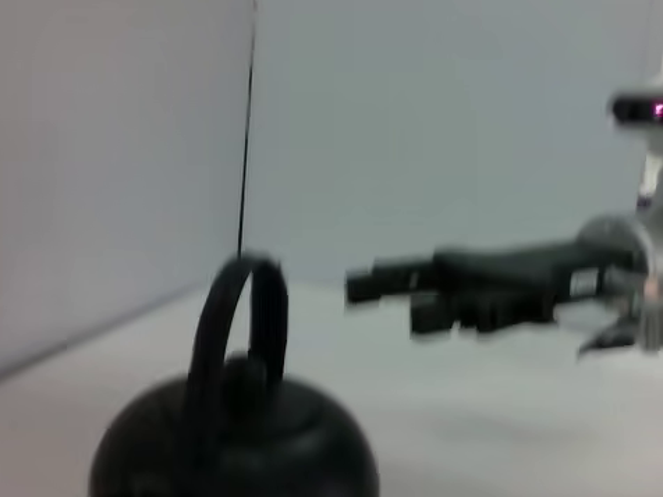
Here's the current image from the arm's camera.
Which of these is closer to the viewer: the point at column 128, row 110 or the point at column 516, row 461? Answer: The point at column 516, row 461.
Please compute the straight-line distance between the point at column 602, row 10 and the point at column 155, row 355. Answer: Best guess: 0.503 meters.
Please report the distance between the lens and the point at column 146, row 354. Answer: Estimated at 0.686 meters.
